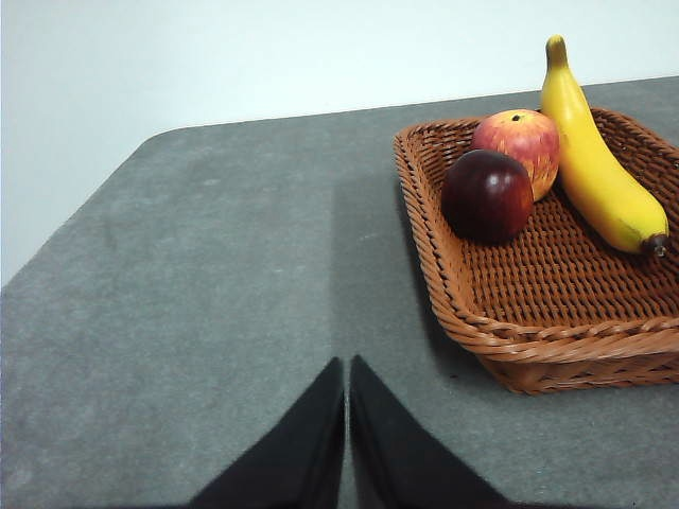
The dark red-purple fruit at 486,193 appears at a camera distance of 33 centimeters.
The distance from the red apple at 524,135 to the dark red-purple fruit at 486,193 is 7 centimeters.
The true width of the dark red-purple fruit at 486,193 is 6 centimeters.
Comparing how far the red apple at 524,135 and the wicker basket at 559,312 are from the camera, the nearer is the wicker basket.
